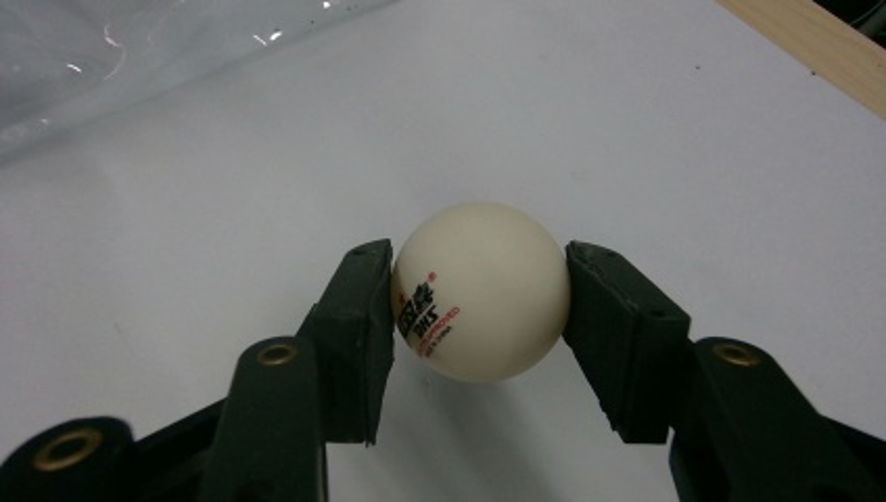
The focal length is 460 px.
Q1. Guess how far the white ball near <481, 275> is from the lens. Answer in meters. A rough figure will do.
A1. 0.08

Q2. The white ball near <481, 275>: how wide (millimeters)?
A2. 34

